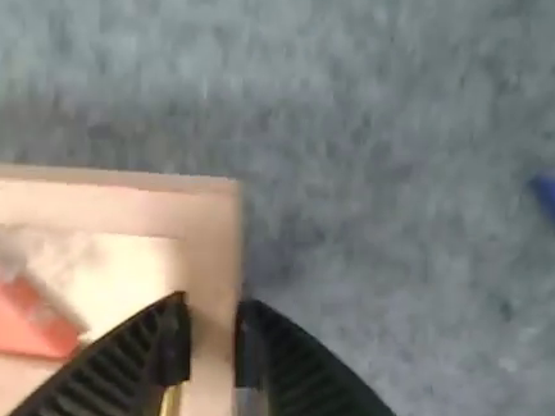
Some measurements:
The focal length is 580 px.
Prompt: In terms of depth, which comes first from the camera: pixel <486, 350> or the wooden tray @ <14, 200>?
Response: the wooden tray @ <14, 200>

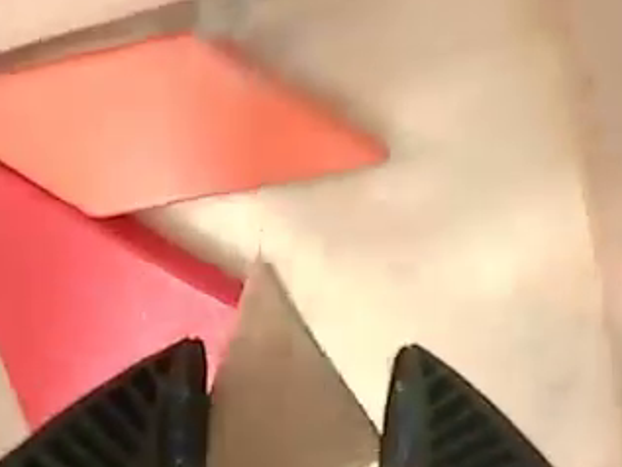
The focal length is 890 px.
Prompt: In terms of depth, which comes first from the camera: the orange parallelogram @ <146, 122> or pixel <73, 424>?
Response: pixel <73, 424>

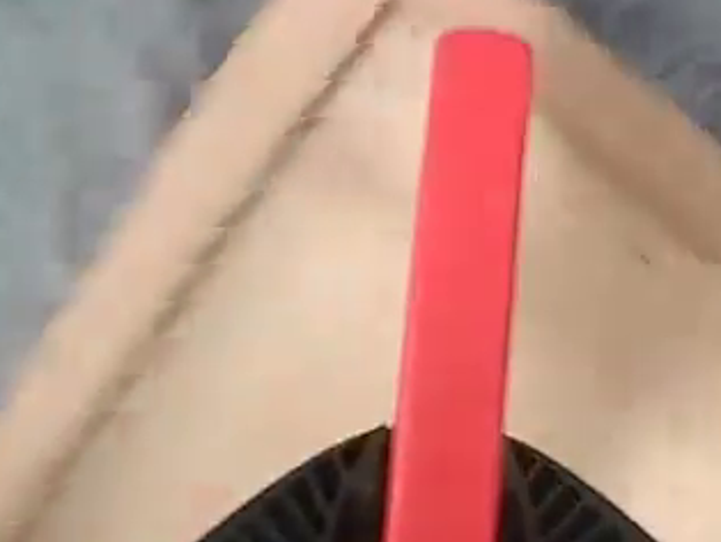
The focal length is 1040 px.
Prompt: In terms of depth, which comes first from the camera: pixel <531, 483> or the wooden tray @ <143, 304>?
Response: pixel <531, 483>

